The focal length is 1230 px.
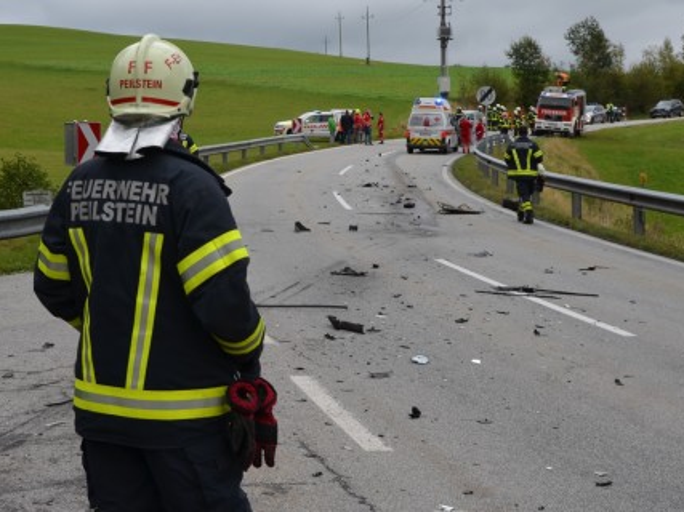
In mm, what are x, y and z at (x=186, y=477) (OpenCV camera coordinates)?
(-410, 585, 3225)

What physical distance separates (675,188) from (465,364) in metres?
31.7

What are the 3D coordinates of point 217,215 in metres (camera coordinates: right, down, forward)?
(-0.33, -0.11, 3.24)

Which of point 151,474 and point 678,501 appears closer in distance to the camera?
point 151,474

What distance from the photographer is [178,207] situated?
3.23 metres

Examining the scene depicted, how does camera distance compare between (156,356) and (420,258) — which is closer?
(156,356)

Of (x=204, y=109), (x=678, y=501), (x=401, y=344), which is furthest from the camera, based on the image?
(x=204, y=109)

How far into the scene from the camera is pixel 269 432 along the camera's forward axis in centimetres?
336

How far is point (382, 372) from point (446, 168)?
28.0 meters

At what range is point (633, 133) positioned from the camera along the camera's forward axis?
66.4m

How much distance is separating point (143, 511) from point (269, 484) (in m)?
2.51

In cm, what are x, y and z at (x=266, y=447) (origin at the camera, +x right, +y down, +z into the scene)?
(-21, 53, 339)

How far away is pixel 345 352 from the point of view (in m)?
9.18

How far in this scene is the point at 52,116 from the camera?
2549 inches

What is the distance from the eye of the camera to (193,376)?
3.29 m

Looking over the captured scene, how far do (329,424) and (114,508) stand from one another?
3.67 meters

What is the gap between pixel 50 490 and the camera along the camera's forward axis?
5.57 meters

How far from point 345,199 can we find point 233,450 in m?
22.2

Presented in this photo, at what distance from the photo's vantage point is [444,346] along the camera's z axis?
9.52 metres

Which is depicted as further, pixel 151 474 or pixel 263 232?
pixel 263 232

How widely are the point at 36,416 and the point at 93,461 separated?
3.76m

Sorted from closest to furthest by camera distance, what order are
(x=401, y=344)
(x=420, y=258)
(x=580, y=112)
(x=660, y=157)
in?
(x=401, y=344)
(x=420, y=258)
(x=660, y=157)
(x=580, y=112)

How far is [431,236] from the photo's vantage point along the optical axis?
18616 mm
